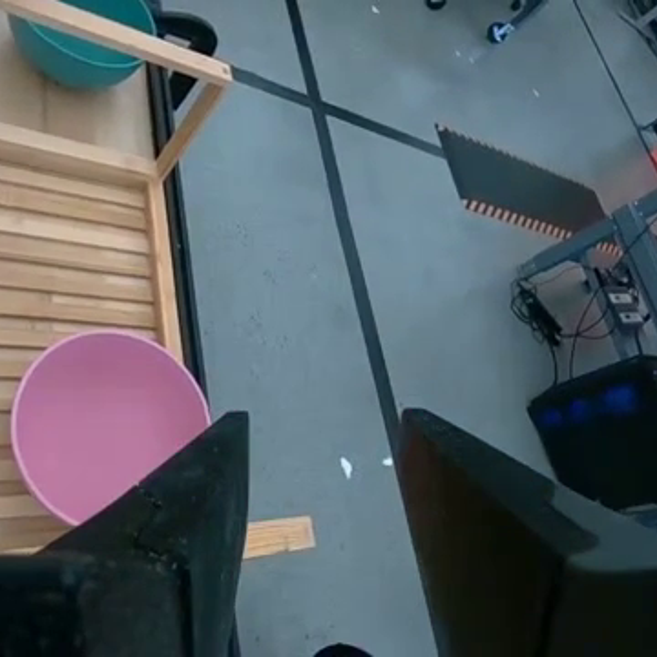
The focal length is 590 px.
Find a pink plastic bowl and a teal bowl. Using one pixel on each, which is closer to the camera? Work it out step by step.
Pink plastic bowl: at (110, 411), depth ≈ 48.0 cm
Teal bowl: at (77, 62), depth ≈ 56.2 cm
Comparison: 48.0 < 56.2
Closer: pink plastic bowl
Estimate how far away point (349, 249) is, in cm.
214.6
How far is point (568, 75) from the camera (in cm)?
428.2
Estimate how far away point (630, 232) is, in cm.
234.1
